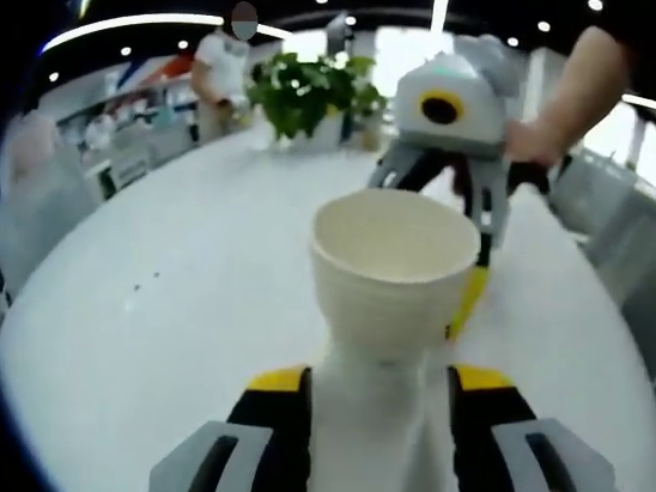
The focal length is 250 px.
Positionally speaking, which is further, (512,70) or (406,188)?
(406,188)

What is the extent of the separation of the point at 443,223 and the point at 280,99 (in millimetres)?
607

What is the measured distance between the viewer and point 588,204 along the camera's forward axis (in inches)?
24.79

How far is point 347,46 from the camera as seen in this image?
1.539m

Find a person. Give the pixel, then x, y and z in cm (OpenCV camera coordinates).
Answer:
[222, 73], at (-63.7, -94.8, 109.4)

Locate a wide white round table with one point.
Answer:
(144, 325)

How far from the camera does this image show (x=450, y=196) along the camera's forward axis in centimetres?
41.0

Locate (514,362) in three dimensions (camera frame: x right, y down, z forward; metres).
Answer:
(0.146, 0.094, 0.148)

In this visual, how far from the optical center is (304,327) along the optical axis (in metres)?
0.202

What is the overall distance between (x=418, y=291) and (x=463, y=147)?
12.6cm

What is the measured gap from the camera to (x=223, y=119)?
121.5 centimetres

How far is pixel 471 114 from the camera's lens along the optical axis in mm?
118

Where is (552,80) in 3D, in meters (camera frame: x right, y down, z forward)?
(3.659, -3.054, 2.387)

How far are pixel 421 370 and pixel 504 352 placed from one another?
7.6 centimetres

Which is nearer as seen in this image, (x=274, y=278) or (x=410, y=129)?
(x=410, y=129)

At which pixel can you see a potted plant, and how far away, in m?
(305,91), 0.532 m

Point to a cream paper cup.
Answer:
[393,279]

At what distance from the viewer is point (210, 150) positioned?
89.1 centimetres

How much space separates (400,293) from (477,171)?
0.435 ft

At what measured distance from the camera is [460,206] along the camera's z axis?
0.379m

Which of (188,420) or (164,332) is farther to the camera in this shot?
(164,332)
